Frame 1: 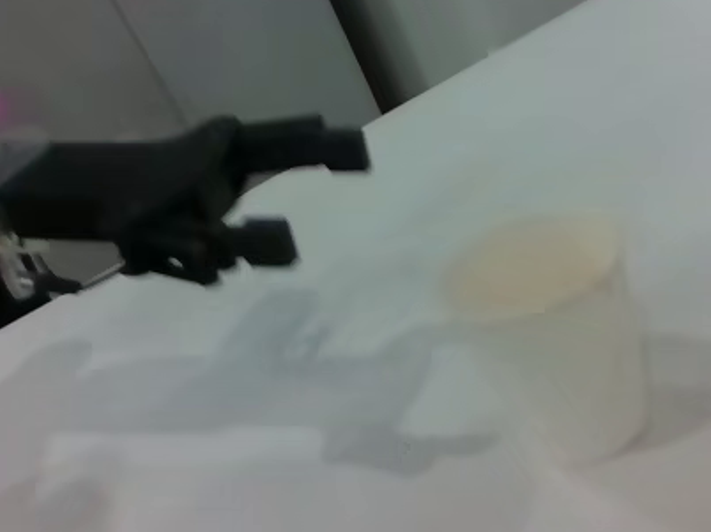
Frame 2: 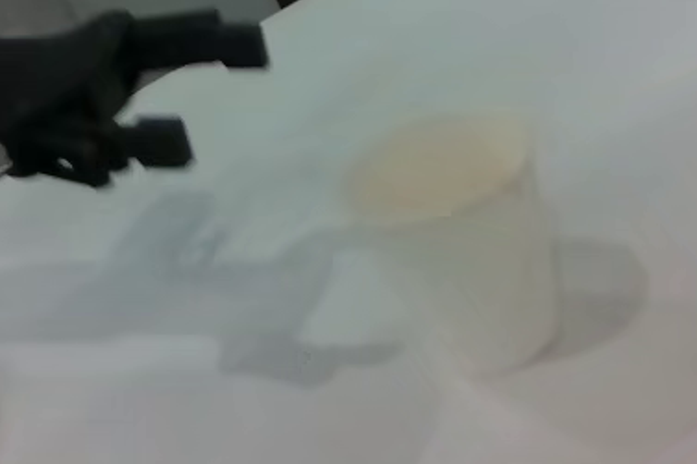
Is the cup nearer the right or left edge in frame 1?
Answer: Right
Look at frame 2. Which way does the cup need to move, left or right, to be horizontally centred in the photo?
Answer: Left
